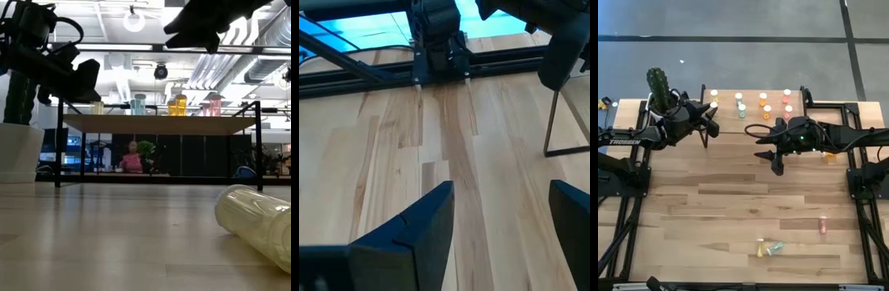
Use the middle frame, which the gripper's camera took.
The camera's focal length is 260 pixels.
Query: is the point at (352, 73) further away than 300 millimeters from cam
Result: Yes
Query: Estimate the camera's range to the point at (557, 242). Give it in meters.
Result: Roughly 0.320 meters
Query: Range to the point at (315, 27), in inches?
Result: Roughly 33.3 inches
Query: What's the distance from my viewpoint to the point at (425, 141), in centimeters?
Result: Roughly 47.5 centimeters
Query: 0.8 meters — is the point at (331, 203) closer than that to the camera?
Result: Yes
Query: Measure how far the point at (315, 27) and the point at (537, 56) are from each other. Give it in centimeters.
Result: Roughly 67.2 centimeters
